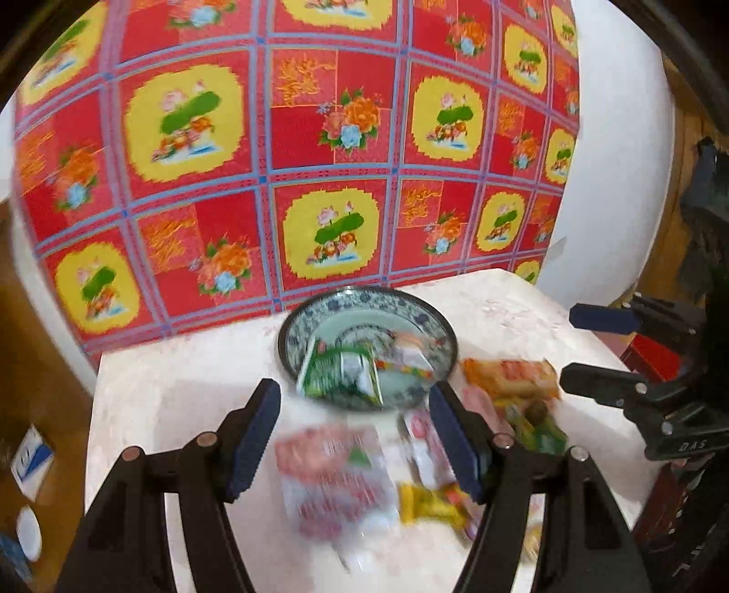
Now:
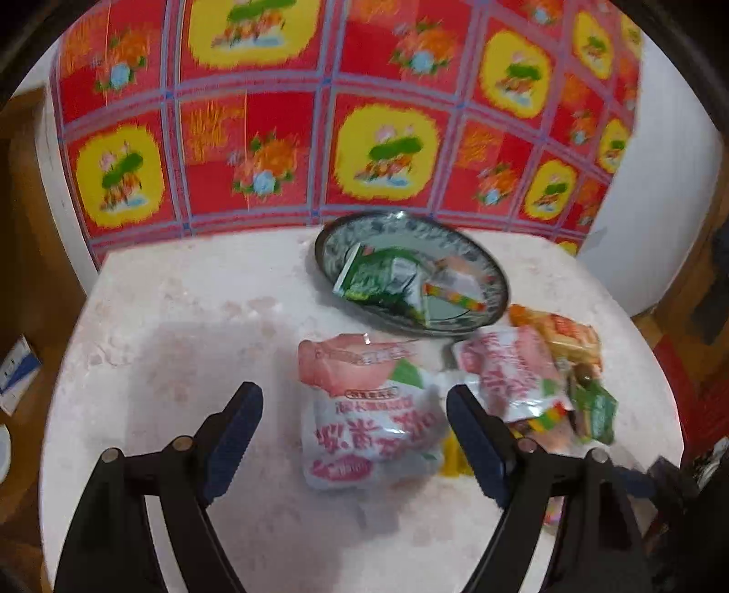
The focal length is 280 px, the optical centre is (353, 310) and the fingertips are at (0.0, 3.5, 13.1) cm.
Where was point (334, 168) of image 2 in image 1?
[286, 258]
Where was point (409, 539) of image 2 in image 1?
[383, 573]
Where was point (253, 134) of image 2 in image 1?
[207, 240]
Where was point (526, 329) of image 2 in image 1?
[473, 388]
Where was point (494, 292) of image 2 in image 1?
[444, 354]
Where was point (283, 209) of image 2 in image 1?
[248, 302]
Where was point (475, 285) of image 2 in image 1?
[422, 356]
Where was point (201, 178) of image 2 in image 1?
[169, 284]
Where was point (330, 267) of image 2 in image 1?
[294, 360]
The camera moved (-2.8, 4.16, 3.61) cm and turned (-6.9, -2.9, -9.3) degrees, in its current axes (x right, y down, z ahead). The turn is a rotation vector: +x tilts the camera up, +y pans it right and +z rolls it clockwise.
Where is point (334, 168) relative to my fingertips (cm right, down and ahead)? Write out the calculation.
Same point in image 1: (286, 258)
Lens distortion: too large to triangulate
Depth ≈ 26.4 cm
Right of the camera ≈ -1.9 cm
Down from the camera ≈ -14.7 cm
From the fingertips = (right, down, depth) − fingertips = (-1.9, -14.7, 26.4) − (0.0, 3.5, 13.1) = (-1.9, -18.2, 13.3) cm
Between the fingers? no
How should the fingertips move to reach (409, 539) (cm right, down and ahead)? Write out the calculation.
Same point in image 1: (383, 573)
Lens distortion: too large to triangulate
Depth ≈ 10.1 cm
Right of the camera ≈ 2.8 cm
Down from the camera ≈ 11.2 cm
From the fingertips = (right, down, depth) − fingertips = (2.8, 11.2, 10.1) − (0.0, 3.5, 13.1) = (2.8, 7.7, -3.0) cm
Between the fingers? no
